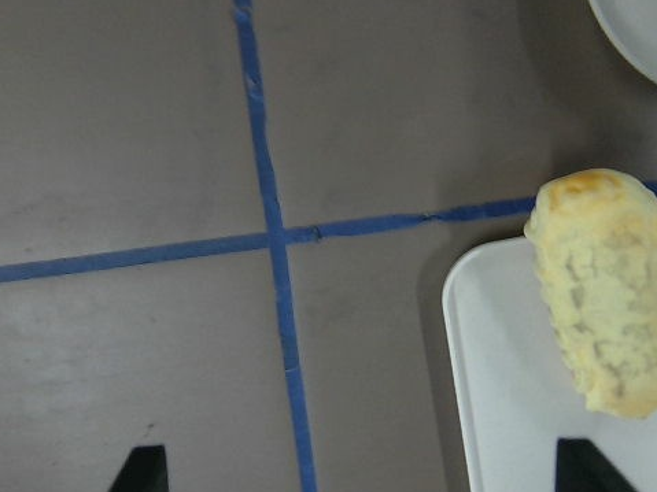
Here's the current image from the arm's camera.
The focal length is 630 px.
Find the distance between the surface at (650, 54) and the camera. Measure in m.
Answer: 0.353 m
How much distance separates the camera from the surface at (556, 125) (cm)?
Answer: 37.1 cm
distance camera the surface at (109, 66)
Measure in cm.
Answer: 35.1 cm
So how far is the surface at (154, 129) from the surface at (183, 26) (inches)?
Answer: 2.4 in
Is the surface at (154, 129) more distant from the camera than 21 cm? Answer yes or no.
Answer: Yes
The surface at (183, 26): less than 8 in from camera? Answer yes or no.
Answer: No
